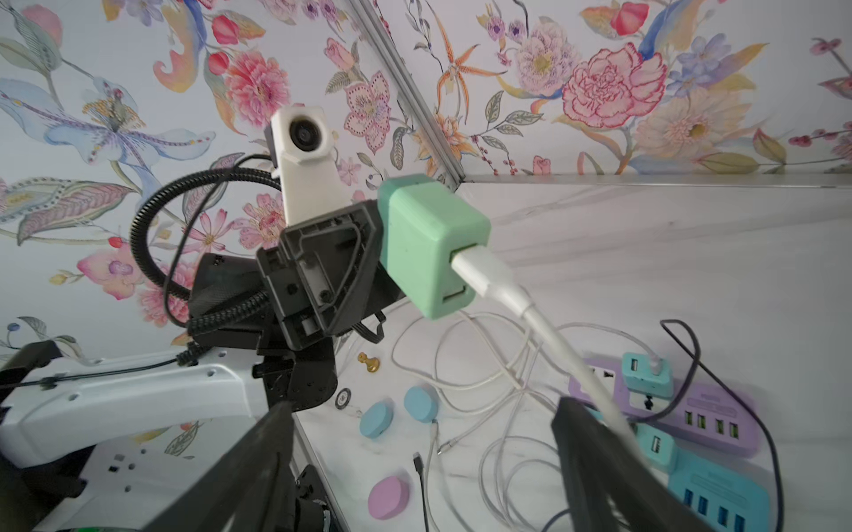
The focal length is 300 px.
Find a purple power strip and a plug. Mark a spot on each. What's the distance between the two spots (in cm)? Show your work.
Purple power strip: pixel (729, 433), depth ~ 28.2 cm
Plug: pixel (646, 383), depth ~ 30.5 cm
Gap in the image plane ~ 6.9 cm
Depth gap = 30.5 - 28.2 = 2.3 cm
Straight-line distance = sqrt(gap in the image plane**2 + depth gap**2) = sqrt(6.9**2 + 2.3**2) = 7.3 cm
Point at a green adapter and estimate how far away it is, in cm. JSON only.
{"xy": [430, 220], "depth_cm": 11.0}
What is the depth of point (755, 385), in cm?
31.1
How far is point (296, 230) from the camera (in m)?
0.171
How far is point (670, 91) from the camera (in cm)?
43.9
